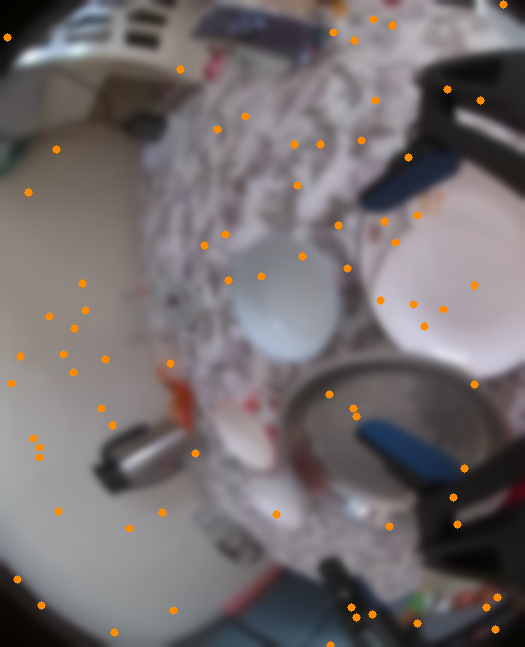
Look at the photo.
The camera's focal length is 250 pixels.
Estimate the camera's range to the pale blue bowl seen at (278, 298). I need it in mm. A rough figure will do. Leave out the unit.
253
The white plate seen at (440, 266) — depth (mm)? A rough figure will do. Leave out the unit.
174
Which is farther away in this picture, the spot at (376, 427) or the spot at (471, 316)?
spot at (471, 316)
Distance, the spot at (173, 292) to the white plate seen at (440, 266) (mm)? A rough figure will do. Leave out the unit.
360
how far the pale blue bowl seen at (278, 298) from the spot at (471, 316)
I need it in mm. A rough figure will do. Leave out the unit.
186
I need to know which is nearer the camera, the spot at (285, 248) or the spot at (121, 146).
spot at (285, 248)
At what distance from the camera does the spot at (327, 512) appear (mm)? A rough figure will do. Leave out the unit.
330
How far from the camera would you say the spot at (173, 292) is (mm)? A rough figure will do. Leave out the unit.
365
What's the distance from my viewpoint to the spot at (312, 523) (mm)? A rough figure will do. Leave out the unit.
364
